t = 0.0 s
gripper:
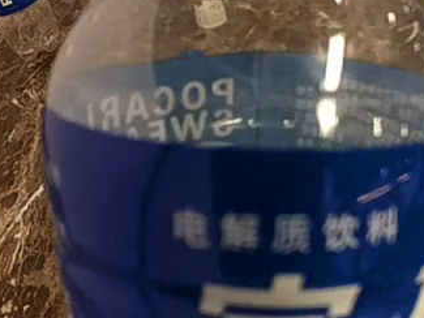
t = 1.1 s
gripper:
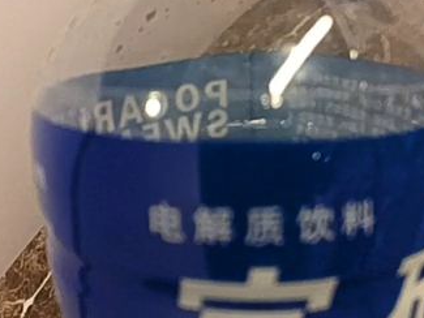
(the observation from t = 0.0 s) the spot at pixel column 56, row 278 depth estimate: 29 cm
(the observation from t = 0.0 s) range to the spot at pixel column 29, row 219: 32 cm
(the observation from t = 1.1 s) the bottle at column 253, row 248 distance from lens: 5 cm
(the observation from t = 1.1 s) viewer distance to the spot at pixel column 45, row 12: 52 cm
